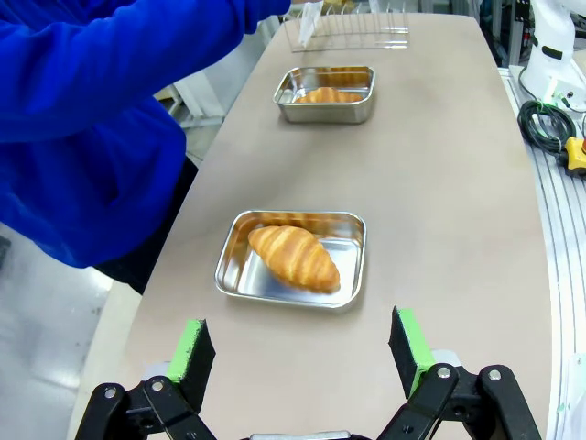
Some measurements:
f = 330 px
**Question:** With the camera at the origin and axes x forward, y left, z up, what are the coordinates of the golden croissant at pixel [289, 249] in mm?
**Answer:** (422, 5, -32)

